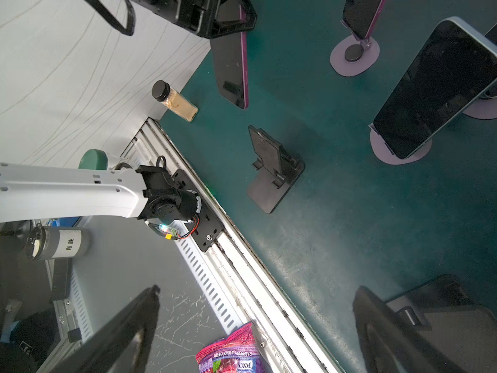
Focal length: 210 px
[INFO] the lilac round-base stand at (349,69) up/down from approach axis (gripper frame): Up 0.09 m.
[INFO] the lilac round-base stand at (349,69) approach depth from the fingertips: 0.39 m.
[INFO] the lilac round-base stand at (349,69) side relative to gripper (left/right): Right.
